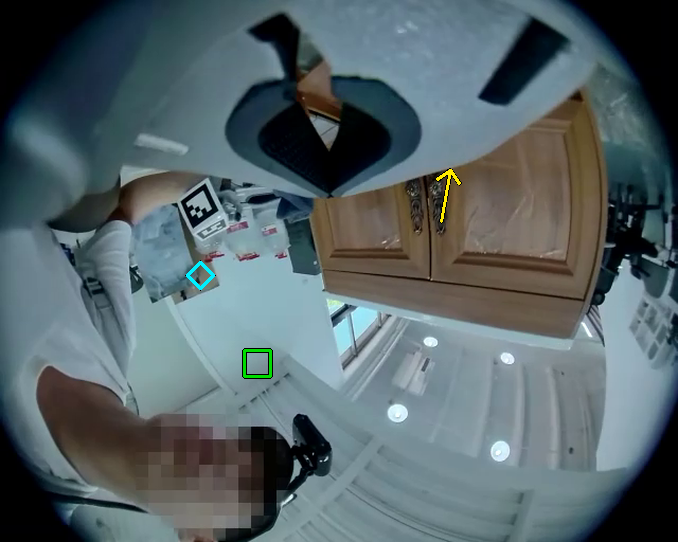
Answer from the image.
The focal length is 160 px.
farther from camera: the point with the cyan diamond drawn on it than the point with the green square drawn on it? nope
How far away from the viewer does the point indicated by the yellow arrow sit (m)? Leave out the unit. 0.18
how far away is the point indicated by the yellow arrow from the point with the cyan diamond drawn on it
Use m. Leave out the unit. 2.34
